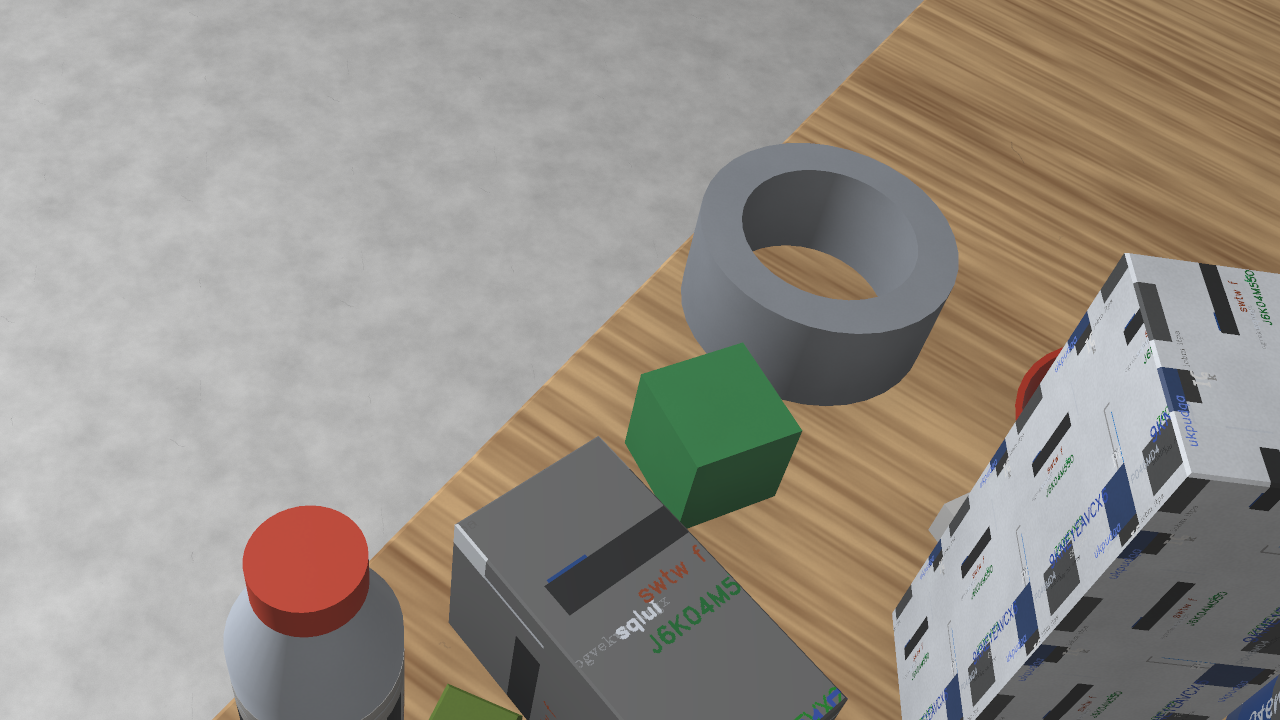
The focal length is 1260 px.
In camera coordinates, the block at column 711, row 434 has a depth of 457 millimeters.
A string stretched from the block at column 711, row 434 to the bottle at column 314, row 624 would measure 189 millimeters.
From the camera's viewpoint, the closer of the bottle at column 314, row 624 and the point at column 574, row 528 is the bottle at column 314, row 624.
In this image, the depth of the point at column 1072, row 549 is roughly 328 millimeters.
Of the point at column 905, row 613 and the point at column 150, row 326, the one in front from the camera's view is the point at column 905, row 613.
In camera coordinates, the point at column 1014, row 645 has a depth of 357 millimeters.
